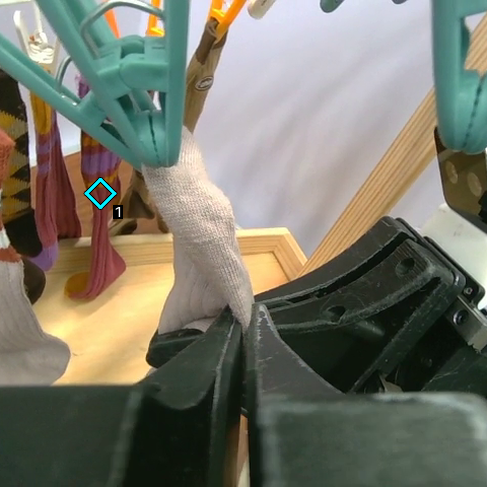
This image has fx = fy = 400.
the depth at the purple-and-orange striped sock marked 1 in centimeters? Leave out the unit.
39.7
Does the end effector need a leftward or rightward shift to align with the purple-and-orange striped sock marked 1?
left
